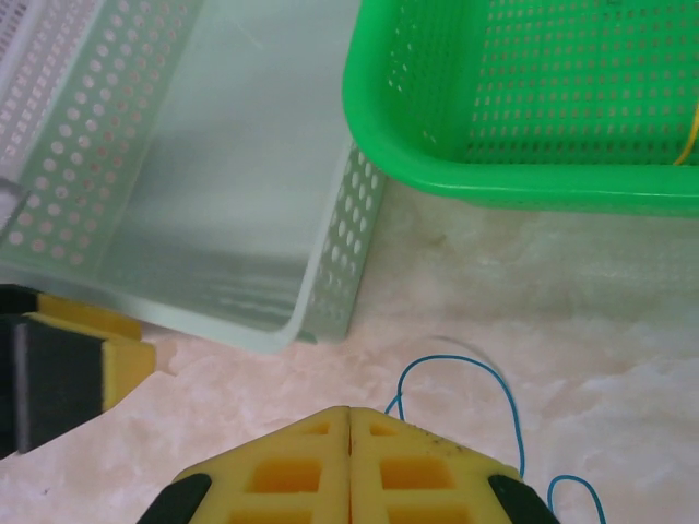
How far is the point at (505, 151) from me, looking through this camera (cm)? Roughly is fine. 27 centimeters.
does the point at (592, 504) sit further than 40 centimeters away from the lens No.
distance from camera to the point at (680, 369) (cm)? Roughly is fine. 21 centimeters.
What is the depth value of the point at (247, 36) (cm)? Roughly is fine. 38 centimeters.
Can you tell how far the point at (70, 293) is from the camera (cm)? Roughly is fine. 26 centimeters.
What's the range from the camera to the point at (486, 495) (cm)? Roughly is fine. 6 centimeters.
What distance is the point at (181, 24) from the camera at (cm)? Roughly is fine. 40 centimeters.
